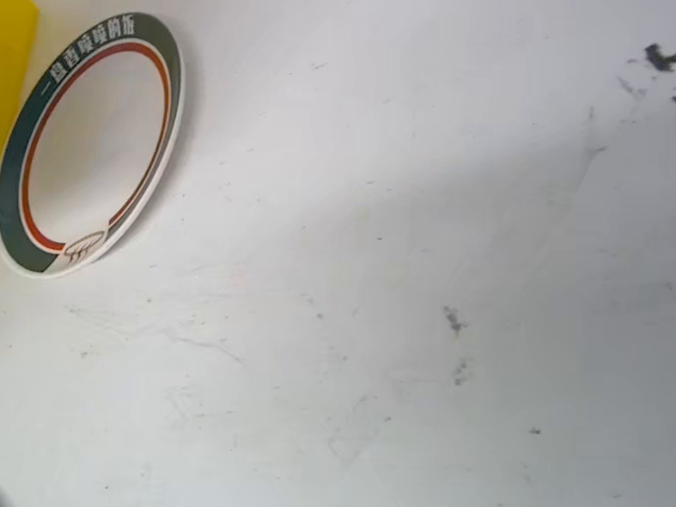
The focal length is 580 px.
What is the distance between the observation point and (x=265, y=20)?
0.33 m

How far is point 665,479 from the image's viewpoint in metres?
0.20

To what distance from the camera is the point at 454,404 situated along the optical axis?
0.748 ft

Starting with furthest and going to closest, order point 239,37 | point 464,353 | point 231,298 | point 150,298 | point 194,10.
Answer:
point 194,10
point 239,37
point 150,298
point 231,298
point 464,353

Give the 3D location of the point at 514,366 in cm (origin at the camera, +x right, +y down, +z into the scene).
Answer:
(5.6, 3.5, 22.4)

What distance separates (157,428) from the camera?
0.27 metres

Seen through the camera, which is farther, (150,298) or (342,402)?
(150,298)

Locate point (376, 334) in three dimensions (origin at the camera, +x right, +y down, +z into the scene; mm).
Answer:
(12, 30, 246)

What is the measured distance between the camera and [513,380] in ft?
0.73

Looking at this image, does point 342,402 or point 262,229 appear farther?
point 262,229

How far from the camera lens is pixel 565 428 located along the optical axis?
21.3cm

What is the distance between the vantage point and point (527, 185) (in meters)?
0.24

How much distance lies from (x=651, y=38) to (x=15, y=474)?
1.164ft

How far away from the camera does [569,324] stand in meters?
0.22

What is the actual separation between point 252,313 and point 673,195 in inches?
6.24

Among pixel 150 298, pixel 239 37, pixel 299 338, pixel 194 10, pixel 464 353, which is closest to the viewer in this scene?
pixel 464 353

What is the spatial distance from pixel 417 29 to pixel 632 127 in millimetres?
98

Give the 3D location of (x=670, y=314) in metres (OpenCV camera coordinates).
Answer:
(0.096, 0.016, 0.213)

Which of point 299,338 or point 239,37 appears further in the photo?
point 239,37

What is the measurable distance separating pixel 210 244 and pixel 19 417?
159mm

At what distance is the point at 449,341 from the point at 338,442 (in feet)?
0.18

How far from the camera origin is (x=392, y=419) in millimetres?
234

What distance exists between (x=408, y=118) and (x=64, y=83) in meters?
0.26
